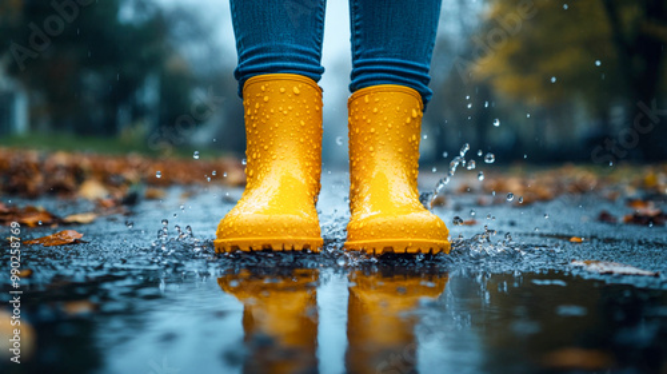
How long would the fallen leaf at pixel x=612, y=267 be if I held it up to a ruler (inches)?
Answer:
3.4
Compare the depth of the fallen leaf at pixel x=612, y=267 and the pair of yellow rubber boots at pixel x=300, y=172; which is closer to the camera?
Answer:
fallen leaf
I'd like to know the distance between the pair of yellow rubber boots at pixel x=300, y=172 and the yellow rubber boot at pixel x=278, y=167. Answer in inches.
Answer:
1.1
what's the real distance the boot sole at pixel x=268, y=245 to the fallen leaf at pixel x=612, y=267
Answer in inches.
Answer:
13.2
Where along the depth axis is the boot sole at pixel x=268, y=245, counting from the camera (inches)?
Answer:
33.8
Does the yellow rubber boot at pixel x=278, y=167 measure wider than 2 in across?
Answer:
Yes
